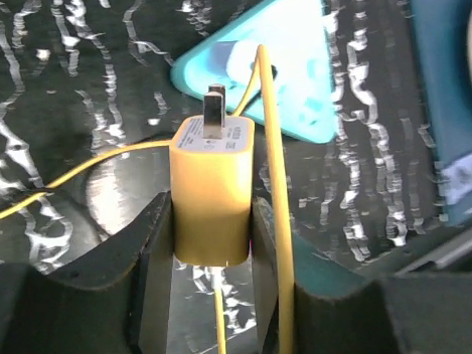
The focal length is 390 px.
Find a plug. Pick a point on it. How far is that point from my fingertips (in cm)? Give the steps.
Where the fingertips would meet: at (214, 204), depth ≈ 14.9 cm
Plug: at (212, 144), depth ≈ 12.5 cm
Forward = object depth - fingertip depth = 12.5 - 14.9 = -2.4 cm
Right of the fingertips ≈ 0.0 cm
Down from the fingertips ≈ -2.2 cm
Straight-line distance = √(forward² + right² + down²) = √((-2.4)² + 0.0² + (-2.2)²) = 3.3 cm
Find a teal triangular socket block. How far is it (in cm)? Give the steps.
Location: (286, 23)
Opposite edges: (171, 78), (330, 61)
Apparent span = √((330 - 171)² + (78 - 61)²) = 160 px
Physical span ≈ 13.6 cm
Distance from the camera = focal length · physical span / apparent span = 390 · 13.6 / 160 = 33.1 cm
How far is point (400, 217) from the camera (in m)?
0.443
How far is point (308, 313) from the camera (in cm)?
6.5
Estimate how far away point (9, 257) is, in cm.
25.9
